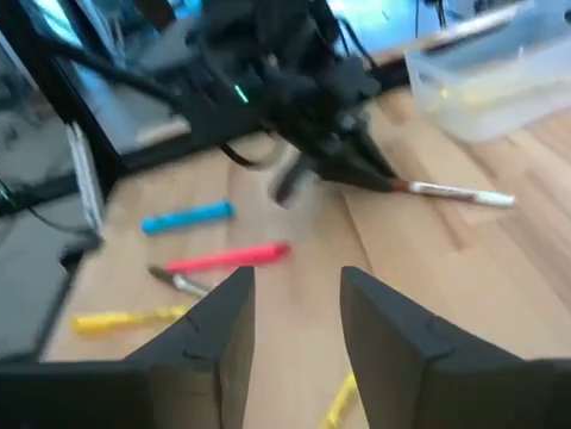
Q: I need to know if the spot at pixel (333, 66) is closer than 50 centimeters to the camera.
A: yes
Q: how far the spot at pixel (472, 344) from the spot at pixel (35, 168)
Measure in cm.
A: 364.9
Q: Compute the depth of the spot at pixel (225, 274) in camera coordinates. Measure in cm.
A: 38.4
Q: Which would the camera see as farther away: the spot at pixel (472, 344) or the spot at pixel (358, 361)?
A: spot at pixel (358, 361)
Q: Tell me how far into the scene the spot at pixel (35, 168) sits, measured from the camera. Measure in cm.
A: 303.2
